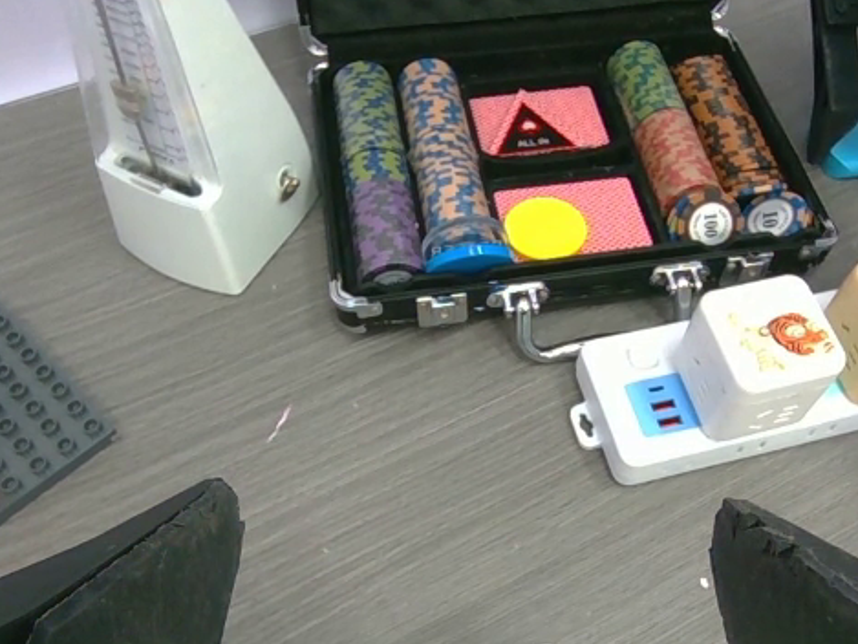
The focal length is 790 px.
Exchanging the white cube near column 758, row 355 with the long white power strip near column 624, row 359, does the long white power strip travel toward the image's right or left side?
right
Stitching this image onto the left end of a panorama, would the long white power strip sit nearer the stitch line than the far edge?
yes
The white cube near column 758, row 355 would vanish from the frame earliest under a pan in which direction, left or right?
left
